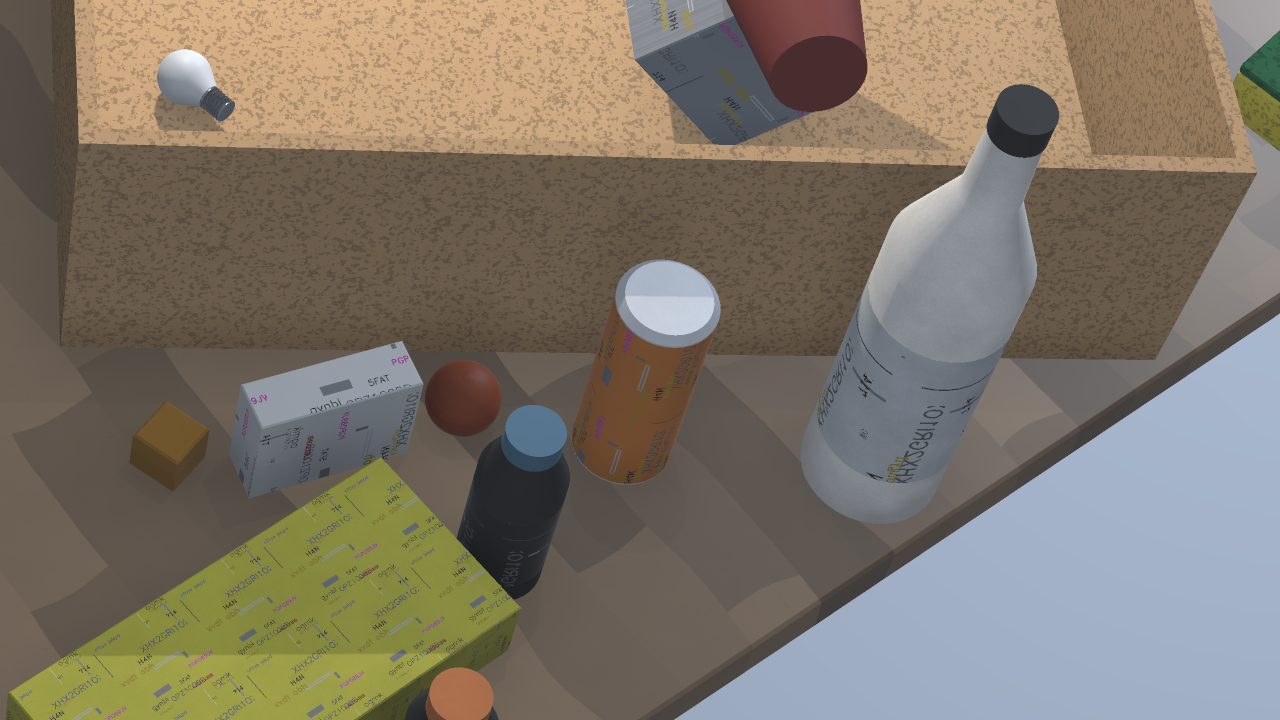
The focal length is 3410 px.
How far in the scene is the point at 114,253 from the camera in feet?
5.575

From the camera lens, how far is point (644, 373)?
1.692 m

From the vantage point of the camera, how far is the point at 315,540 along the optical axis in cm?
167.3

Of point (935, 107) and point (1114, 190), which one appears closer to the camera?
point (1114, 190)

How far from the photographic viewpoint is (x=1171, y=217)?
5.842 feet

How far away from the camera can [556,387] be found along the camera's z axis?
71.07 inches

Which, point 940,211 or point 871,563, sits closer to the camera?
point 940,211

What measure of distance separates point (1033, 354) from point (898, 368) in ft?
0.677

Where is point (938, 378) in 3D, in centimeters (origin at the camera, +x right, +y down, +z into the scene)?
(14.7, 0.9, 168.5)

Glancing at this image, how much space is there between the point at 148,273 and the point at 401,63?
0.254 metres

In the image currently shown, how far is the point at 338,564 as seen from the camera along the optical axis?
166.7cm

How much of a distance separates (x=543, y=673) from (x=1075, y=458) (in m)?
1.342

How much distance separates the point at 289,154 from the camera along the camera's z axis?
5.413 feet

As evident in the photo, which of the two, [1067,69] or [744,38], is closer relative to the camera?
[744,38]

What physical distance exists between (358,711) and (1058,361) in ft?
1.561

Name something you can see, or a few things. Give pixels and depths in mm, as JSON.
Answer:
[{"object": "bottle", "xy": [517, 499], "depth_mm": 1651}]

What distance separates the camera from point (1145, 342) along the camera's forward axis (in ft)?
6.158

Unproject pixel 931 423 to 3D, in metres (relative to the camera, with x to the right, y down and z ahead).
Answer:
(0.147, 0.032, 1.718)
